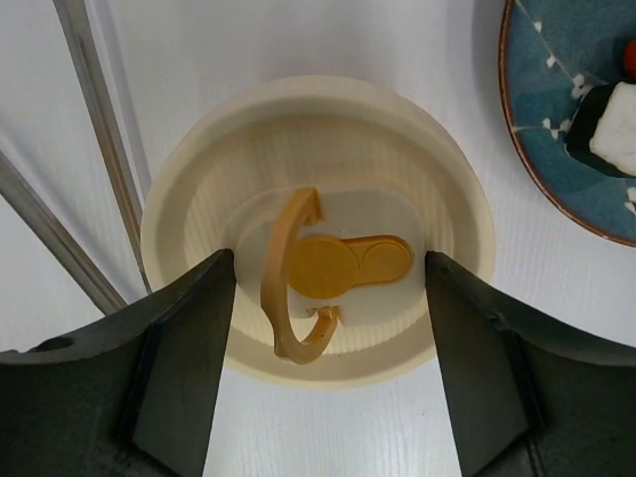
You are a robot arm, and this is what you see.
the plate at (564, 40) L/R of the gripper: Right.
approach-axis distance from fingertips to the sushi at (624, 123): 9.0cm.
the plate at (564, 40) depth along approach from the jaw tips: 12.9cm.
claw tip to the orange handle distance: 2.6cm.
